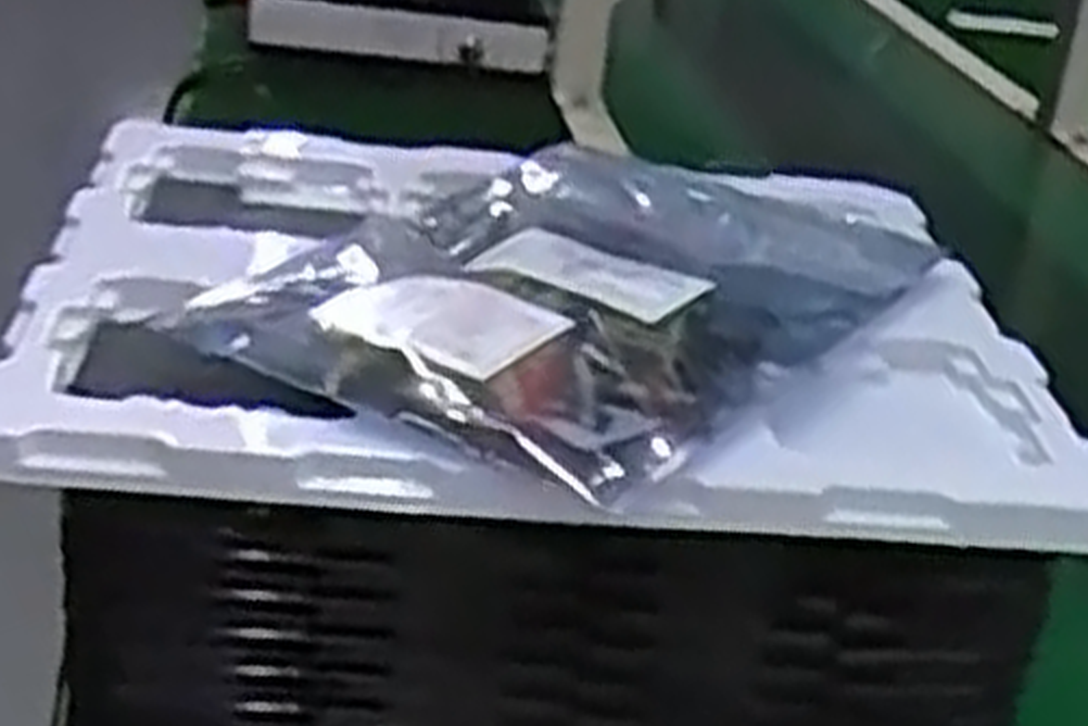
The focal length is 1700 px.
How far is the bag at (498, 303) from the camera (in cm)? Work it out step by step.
Edge pixels: (152, 323), (939, 254)
True span ≈ 26.0 cm
Span in pixels = √((939 - 152)² + (323 - 254)²) = 790 px
Depth = focal length × true span / span in pixels = 1700 × 26.0 / 790 = 55.9 cm
